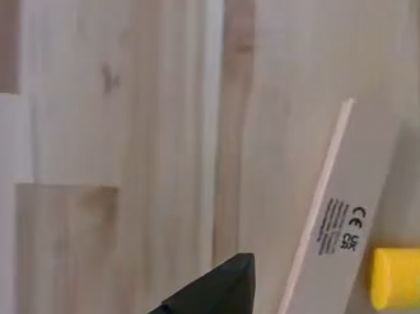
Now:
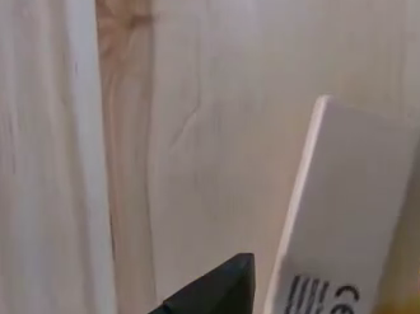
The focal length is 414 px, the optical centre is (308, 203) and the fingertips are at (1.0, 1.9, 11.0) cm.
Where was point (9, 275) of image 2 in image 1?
[148, 195]
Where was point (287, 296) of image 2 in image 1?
[324, 211]
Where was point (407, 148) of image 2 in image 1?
[395, 132]
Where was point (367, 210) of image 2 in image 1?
[371, 165]
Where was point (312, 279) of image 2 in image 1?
[340, 201]
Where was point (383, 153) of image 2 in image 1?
[382, 133]
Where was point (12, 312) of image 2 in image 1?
[146, 220]
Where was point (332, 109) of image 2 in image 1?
[355, 106]
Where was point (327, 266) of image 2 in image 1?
[348, 196]
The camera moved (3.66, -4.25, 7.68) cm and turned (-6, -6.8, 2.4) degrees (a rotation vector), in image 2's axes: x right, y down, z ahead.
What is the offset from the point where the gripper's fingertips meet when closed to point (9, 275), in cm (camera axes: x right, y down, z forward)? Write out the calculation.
Same point in image 1: (148, 195)
Lens distortion: small
With the camera's turn undone = (148, 195) rotated by (6, 6.8, -2.4) degrees = (200, 158)
Disparity in x = 200 - 9 = 191 px
Pixels from centre = 200 - 308 = -108 px
Depth = (focal length * move right - pixels from centre * move ahead) / disparity = (414 * 3.66 - (-108) * 7.68) / 191 = (1515.24 - (-829.44)) / 191 = 2344.68 / 191 = 12.3 cm
Right of the camera = (x - centre x) * depth / focal length = (9 - 308) * 12.3 / 414 = -8.9 cm
Down from the camera = (y - centre y) * depth / focal length = (275 - 203) * 12.3 / 414 = 2.1 cm
Offset = (right, down, depth) - fingertips = (-8.9, 2.1, 12.3) - (1.0, 1.9, 11.0) = (-9.9, 0.2, 1.3) cm
Between the fingers? no
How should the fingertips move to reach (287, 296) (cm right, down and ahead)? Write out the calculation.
Same point in image 1: (324, 211)
Lens distortion: small
With the camera's turn undone = (324, 211) rotated by (6, 6.8, -2.4) degrees = (373, 166)
Disparity in y = 166 - 296 = -130 px
Pixels from centre = 166 - 203 = -37 px
Depth = (focal length * move down - pixels from centre * move ahead) / disparity = (414 * (-4.25) - (-37) * 7.68) / (-130) = (-1759.5 - (-284.16)) / (-130) = -1475.34 / (-130) = 11.3 cm
Right of the camera = (x - centre x) * depth / focal length = (287 - 308) * 11.3 / 414 = -0.6 cm
Down from the camera = (y - centre y) * depth / focal length = (296 - 203) * 11.3 / 414 = 2.5 cm
Offset = (right, down, depth) - fingertips = (-0.6, 2.5, 11.3) - (1.0, 1.9, 11.0) = (-1.6, 0.6, 0.3) cm
Between the fingers? yes
